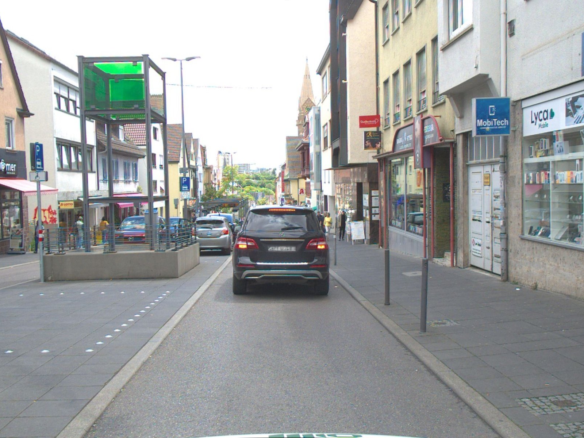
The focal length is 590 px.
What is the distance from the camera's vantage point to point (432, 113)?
16808 millimetres

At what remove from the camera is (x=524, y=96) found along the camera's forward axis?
10917mm

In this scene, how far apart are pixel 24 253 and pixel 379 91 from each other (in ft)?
58.2

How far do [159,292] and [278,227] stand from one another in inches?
113

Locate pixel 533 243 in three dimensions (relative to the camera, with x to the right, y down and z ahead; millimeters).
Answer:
(4385, 427, 10746)

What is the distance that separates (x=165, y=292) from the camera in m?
11.8

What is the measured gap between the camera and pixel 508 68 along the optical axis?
11.6m

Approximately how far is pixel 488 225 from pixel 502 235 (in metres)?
1.48

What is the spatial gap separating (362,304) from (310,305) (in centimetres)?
95

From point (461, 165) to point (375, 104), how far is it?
44.4ft

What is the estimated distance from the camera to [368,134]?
2369 centimetres

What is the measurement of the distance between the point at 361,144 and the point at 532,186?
1679 centimetres

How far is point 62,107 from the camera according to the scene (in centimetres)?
3707

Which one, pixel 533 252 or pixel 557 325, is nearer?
pixel 557 325

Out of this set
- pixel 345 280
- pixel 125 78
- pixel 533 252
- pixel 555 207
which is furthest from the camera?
pixel 125 78

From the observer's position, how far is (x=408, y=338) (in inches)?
294

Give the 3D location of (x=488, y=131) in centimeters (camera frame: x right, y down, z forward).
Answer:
(372, -159, 1123)

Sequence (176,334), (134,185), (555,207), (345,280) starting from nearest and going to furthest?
(176,334) < (555,207) < (345,280) < (134,185)

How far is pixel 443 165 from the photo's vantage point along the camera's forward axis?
16624 millimetres

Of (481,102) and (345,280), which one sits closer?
(481,102)

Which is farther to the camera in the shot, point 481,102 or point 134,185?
point 134,185

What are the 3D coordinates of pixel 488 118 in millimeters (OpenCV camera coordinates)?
(3720, -1812, 11194)

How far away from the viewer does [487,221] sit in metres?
13.4
